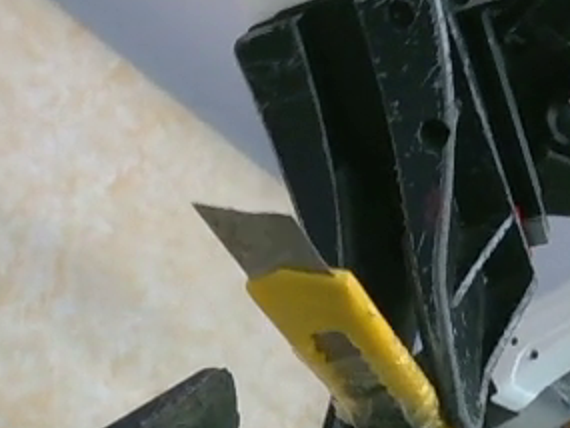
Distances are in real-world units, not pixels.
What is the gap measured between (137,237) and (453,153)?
505 millimetres

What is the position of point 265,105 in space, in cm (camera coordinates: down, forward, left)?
(-3.0, 22.9, 0.5)

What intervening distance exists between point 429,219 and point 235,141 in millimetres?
661

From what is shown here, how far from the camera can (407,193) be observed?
20.6 cm

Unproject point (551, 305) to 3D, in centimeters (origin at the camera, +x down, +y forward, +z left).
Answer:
(6.8, 56.6, -20.0)

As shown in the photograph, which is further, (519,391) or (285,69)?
(519,391)

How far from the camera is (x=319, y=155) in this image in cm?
22.2

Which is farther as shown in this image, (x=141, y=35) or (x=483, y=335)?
(x=141, y=35)

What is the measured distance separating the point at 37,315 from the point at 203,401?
18.79 inches

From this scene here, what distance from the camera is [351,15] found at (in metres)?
0.225

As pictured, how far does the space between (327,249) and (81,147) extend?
0.532m

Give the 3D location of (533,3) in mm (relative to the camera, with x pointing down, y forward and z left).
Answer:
(-75, 272, -87)

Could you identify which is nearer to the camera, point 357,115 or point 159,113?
point 357,115

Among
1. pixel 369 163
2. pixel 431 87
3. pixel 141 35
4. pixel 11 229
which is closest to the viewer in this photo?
pixel 431 87

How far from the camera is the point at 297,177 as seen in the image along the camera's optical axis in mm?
225

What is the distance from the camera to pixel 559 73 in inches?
12.29

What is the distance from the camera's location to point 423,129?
0.209m

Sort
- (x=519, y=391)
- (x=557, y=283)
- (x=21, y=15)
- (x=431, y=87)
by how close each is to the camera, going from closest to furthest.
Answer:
(x=431, y=87) → (x=519, y=391) → (x=21, y=15) → (x=557, y=283)

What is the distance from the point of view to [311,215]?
8.68 inches

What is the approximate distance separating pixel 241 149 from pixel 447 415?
68.6 centimetres

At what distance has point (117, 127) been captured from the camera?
29.69 inches

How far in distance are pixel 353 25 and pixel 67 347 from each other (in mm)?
416

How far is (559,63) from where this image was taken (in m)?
0.305
